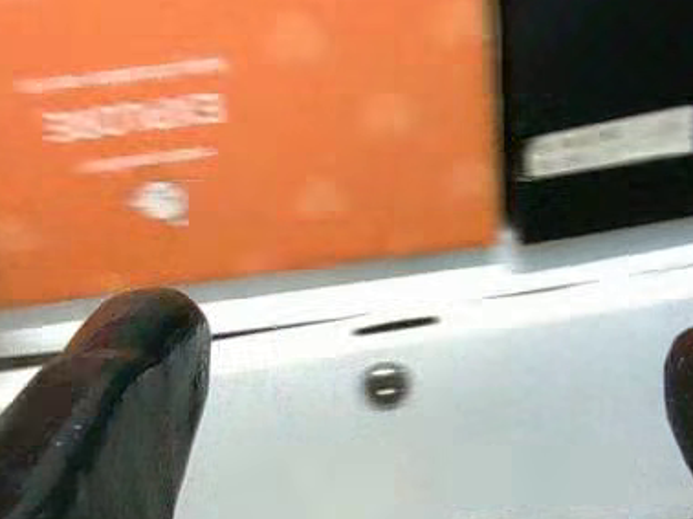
What distance separates the orange box at <175, 98> from the camera?
1: 0.611m
2: 0.284m

2: 0.284m

From this vantage point, how far off is point <395, 220>?
1: 0.514m
2: 0.312m

2: 0.312m

Which one is deeper in the image, point <659, 68> or point <539, 431>?
1: point <659, 68>
2: point <539, 431>

2: point <539, 431>

Estimate depth: point <63, 2>.
1: 0.497m
2: 0.270m
3: 0.146m
4: 0.915m

2: 0.270m

